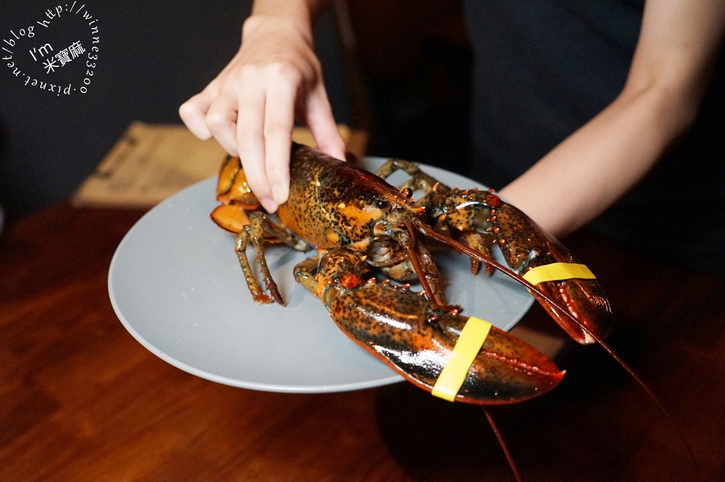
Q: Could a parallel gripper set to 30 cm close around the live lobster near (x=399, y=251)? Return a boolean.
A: True
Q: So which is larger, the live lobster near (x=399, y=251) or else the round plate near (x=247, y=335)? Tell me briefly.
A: Probably the live lobster.
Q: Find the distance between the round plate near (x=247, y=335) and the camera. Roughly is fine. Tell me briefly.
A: The depth is 56 cm.
